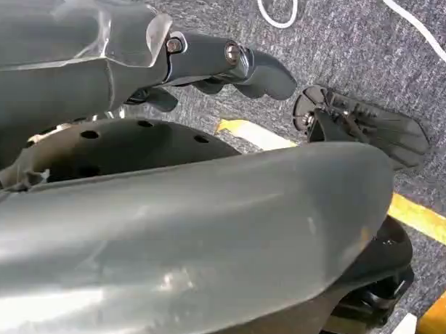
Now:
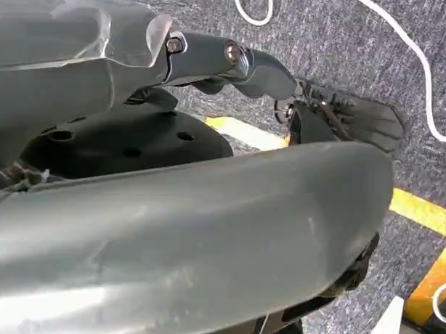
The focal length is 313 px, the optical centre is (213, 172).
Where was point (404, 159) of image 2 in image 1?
[426, 174]
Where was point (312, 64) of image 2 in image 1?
[335, 71]
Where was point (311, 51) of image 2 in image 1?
[334, 58]
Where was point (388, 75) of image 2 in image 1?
[415, 86]
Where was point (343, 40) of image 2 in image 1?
[369, 47]
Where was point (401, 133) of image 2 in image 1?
[425, 148]
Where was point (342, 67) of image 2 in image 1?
[367, 76]
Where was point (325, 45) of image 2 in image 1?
[349, 52]
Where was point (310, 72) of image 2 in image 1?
[332, 80]
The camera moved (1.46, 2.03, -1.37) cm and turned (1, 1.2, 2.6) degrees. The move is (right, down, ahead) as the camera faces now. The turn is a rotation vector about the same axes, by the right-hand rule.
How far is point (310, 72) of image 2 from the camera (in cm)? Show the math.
In image 1: (332, 80)
Lens distortion: small
Without the rotation = (332, 80) rotated by (-1, -1.2, -2.6) degrees = (320, 81)
Disparity in x = 320 - 310 = 10 px
Pixels from centre = 320 - 213 = 107 px
Depth = (focal length * move right - pixels from centre * move ahead) / disparity = (313 * 1.46 - 107 * (-1.37)) / 10 = (456.98 - (-146.59)) / 10 = 603.57 / 10 = 60.4 cm
